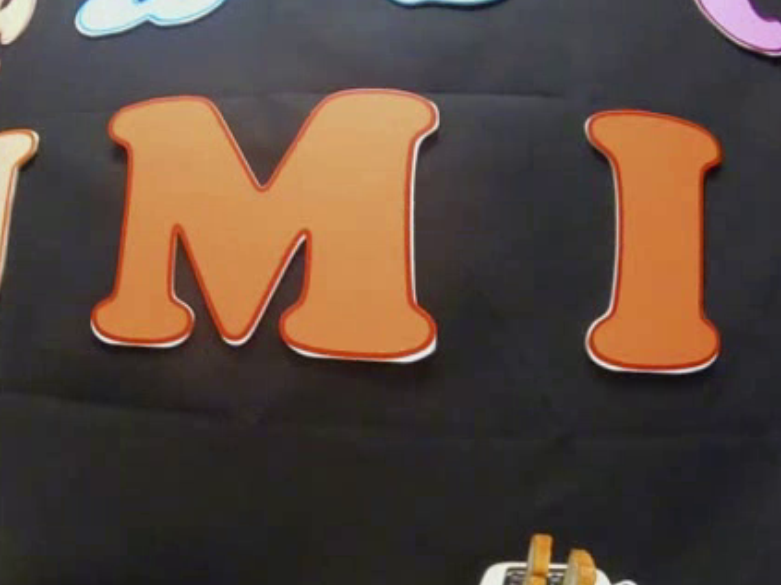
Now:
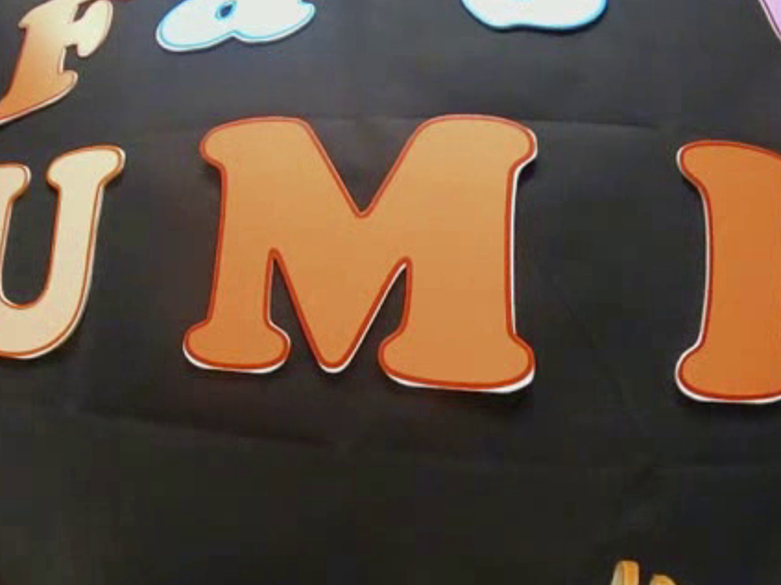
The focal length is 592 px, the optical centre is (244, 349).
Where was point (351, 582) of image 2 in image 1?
[261, 556]
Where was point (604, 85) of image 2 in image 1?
[513, 58]
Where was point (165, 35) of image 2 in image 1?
[83, 21]
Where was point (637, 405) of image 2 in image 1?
[547, 375]
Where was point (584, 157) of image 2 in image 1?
[490, 128]
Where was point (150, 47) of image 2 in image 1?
[69, 32]
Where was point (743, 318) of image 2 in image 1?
[656, 287]
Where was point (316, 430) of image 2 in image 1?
[222, 404]
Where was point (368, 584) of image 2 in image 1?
[277, 558]
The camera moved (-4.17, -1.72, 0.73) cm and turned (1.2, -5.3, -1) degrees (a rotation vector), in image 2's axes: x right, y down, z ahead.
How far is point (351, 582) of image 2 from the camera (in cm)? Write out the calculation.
In image 1: (261, 556)
Lens distortion: too large to triangulate
Depth by eye ≈ 55.5 cm
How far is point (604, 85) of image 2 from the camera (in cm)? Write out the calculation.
In image 1: (513, 58)
Lens distortion: too large to triangulate
Depth by eye ≈ 47.8 cm
